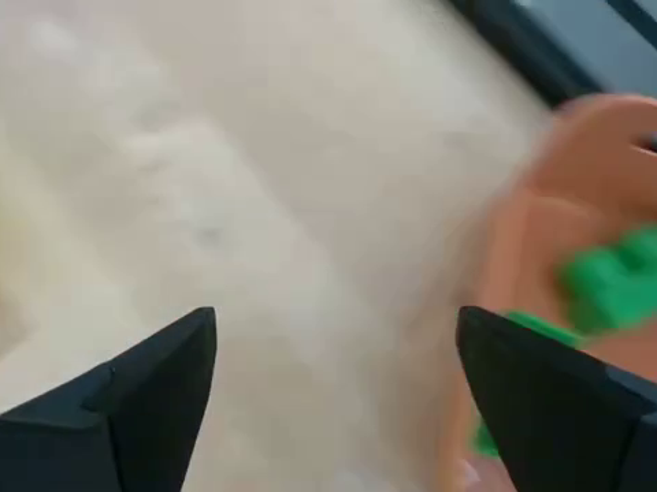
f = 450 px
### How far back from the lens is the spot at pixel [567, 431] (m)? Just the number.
0.072

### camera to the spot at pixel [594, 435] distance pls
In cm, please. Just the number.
6.7

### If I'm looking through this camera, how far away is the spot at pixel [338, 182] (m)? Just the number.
0.244

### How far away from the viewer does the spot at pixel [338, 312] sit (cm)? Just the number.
23.0

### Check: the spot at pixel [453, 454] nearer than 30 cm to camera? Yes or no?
yes

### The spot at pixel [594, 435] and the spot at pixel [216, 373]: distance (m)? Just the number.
0.180

